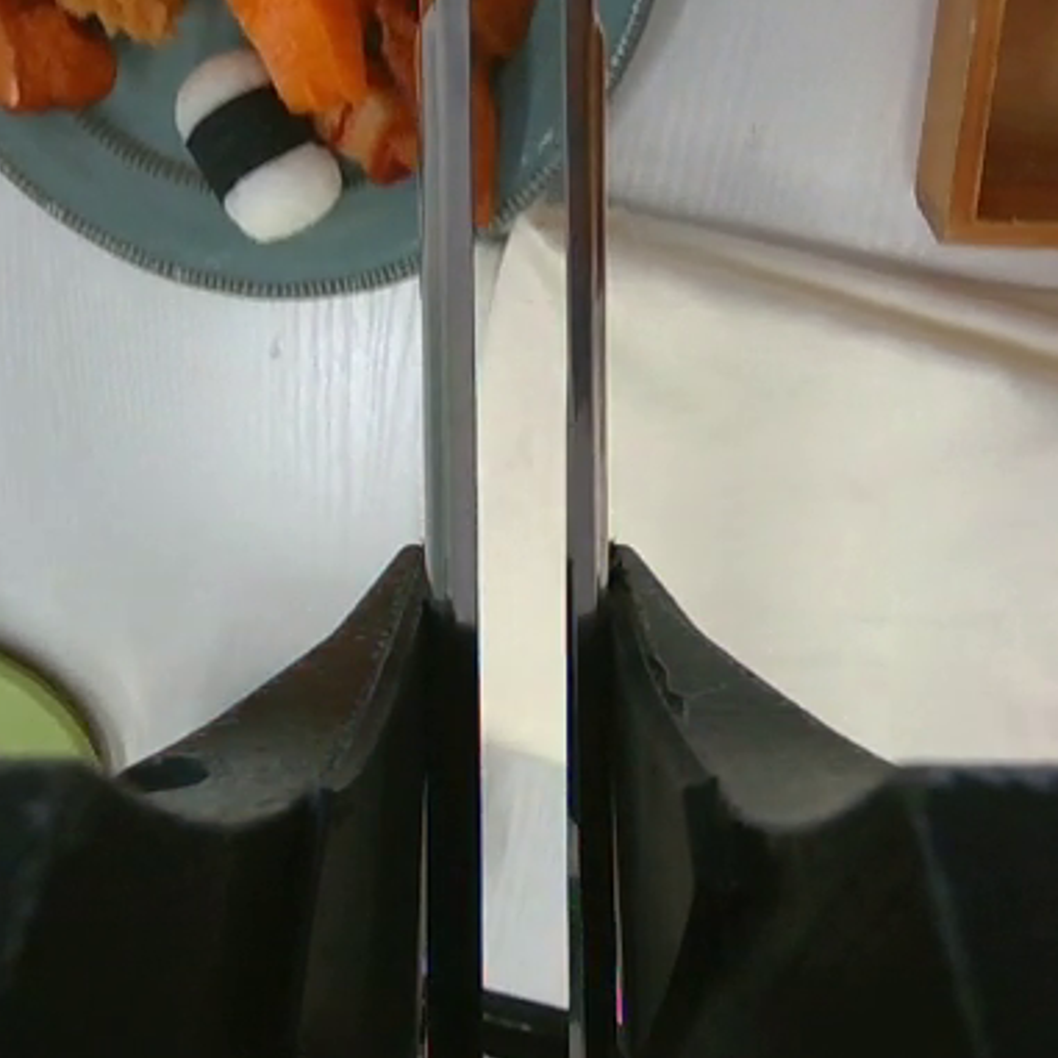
Bucketing x into two bins where bin 0 is the left half, which does the black-and-white roll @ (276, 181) fall in, column 0 or column 1? Answer in JSON.
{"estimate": "column 0"}
Suppose the planner mirrors the frame horizontally. Which side, right or left, holds the black-and-white roll? Answer in JSON.
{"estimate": "right"}
